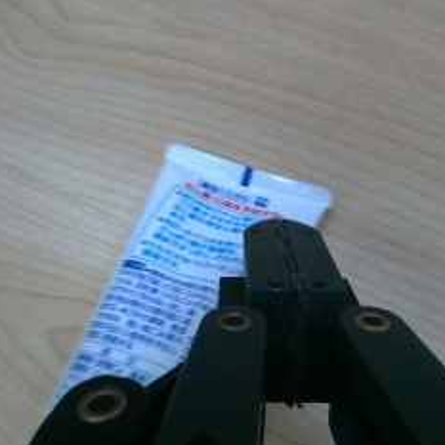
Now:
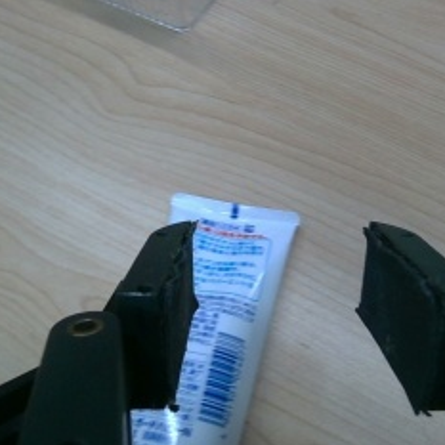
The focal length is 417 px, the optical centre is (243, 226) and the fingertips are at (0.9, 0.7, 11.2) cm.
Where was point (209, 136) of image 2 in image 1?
[153, 77]
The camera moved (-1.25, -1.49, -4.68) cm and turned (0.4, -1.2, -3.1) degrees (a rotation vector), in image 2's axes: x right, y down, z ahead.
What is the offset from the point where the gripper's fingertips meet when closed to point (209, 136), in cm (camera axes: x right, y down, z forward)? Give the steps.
In image 1: (153, 77)
Lens distortion: small
With the camera's turn undone = (153, 77) rotated by (-0.4, 1.2, 3.1) degrees = (170, 76)
Disparity in y = 76 - 136 = -60 px
Pixels from centre = 76 - 226 = -150 px
Depth = (focal length · move down - pixels from centre · move ahead) / disparity = (417 · (-1.49) - (-150) · (-4.68)) / (-60) = (-621.33 - 702) / (-60) = -1323.33 / (-60) = 22.1 cm
Right of the camera = (x - centre x) · depth / focal length = (209 - 243) · 22.1 / 417 = -1.8 cm
Down from the camera = (y - centre y) · depth / focal length = (136 - 226) · 22.1 / 417 = -4.8 cm
From the fingertips = (right, down, depth) - fingertips = (-1.8, -4.8, 22.1) - (0.9, 0.7, 11.2) = (-2.7, -5.5, 10.9) cm
Would the fingertips close on that exact spot? no
